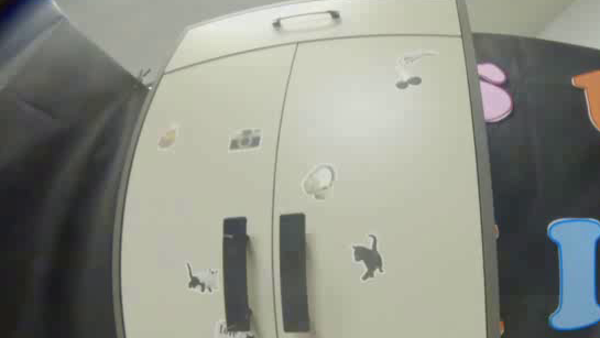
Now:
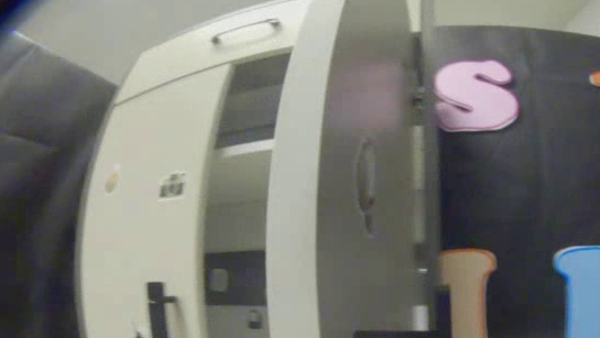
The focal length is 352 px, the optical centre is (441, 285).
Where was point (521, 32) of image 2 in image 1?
[512, 39]
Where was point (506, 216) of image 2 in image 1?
[505, 195]
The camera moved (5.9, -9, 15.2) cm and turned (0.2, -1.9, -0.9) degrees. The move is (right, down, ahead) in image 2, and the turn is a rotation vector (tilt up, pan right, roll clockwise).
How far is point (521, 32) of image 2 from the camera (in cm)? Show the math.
In image 1: (512, 39)
Lens distortion: too large to triangulate
Depth ≈ 68.1 cm
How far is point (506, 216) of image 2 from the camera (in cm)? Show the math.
In image 1: (505, 195)
Lens distortion: too large to triangulate
Depth ≈ 67.2 cm
